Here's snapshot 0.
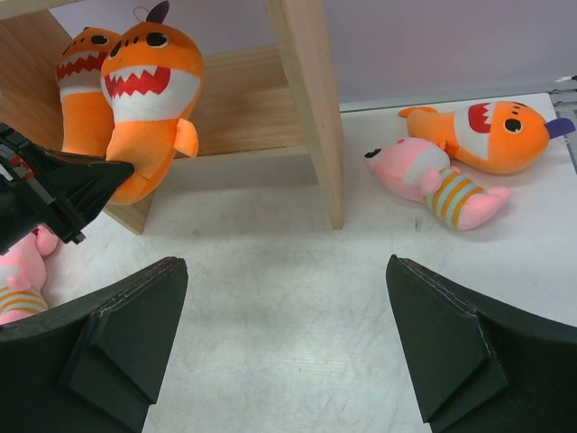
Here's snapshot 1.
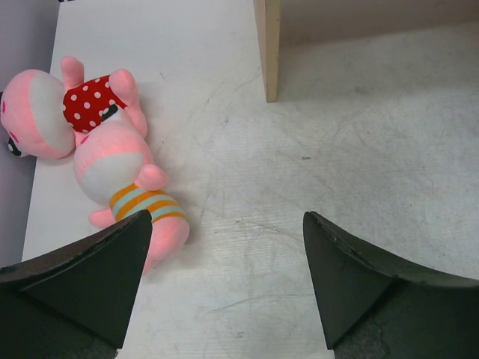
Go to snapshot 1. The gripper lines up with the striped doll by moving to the left.
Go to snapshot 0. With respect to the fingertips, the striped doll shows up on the right side of the frame.
